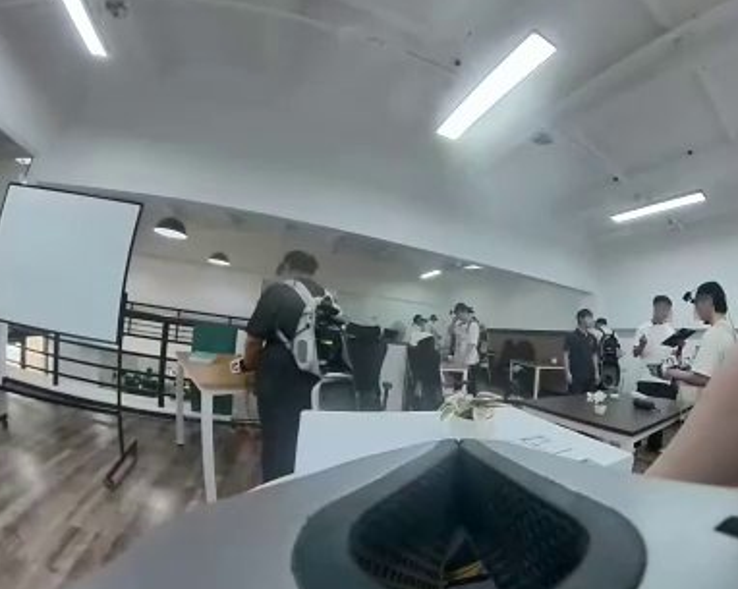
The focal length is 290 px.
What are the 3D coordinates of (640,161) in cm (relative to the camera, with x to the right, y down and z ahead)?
(327.1, -177.0, 244.3)

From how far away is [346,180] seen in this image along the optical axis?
134.88 inches

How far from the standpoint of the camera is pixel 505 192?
4033 millimetres

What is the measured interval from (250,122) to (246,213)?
3.489ft

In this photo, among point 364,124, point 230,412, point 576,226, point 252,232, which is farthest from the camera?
point 252,232

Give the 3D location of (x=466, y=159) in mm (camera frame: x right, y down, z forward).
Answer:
(1273, -1912, 3697)

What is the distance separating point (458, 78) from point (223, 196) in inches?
106.23

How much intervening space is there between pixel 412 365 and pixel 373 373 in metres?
0.417

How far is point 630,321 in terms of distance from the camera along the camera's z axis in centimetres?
368.2

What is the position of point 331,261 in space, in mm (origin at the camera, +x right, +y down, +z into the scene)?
(-961, -827, 7609)

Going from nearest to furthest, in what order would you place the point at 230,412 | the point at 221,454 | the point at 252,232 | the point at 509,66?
the point at 509,66 < the point at 221,454 < the point at 230,412 < the point at 252,232

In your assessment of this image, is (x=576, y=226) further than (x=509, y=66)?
Yes

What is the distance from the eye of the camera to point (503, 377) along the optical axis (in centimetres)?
630.5

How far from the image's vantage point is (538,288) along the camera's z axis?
5752 mm

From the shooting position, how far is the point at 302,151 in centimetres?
330.3

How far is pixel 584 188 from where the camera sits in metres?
3.395

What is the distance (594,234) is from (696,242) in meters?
1.925

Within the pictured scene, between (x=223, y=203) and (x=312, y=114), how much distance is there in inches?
58.01

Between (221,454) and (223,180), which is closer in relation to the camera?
(221,454)

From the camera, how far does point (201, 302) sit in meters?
6.948

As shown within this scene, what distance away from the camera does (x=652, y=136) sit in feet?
6.690

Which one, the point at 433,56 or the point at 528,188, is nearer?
the point at 433,56

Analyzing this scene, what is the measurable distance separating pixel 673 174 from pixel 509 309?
17.417 feet
